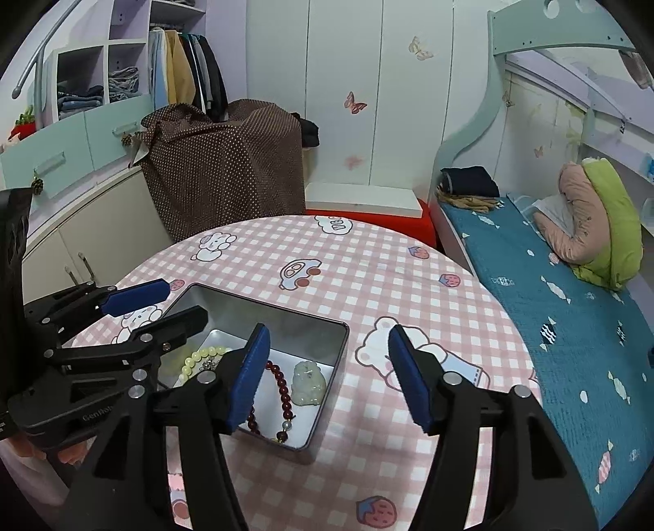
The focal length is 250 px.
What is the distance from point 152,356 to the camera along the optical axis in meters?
0.096

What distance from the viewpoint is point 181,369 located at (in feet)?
0.641

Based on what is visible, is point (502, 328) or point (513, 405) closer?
point (513, 405)

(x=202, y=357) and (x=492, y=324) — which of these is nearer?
(x=202, y=357)

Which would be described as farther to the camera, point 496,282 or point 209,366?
point 496,282

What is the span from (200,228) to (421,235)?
1021 mm

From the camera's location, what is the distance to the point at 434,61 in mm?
930

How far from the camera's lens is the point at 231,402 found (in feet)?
0.219

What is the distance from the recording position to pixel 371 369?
0.213 m

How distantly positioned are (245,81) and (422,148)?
1.084 m

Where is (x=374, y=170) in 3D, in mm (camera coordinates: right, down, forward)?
(280, -563, 1402)

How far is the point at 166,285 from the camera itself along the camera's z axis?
6.58 inches

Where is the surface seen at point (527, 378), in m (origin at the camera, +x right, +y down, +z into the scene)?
(0.210, 0.117, 0.181)

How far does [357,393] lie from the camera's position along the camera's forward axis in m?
0.194

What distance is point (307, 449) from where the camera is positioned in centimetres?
11.2

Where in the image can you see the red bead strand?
[282,392]

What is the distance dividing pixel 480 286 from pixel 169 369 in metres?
0.373

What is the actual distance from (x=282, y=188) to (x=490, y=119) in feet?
4.051
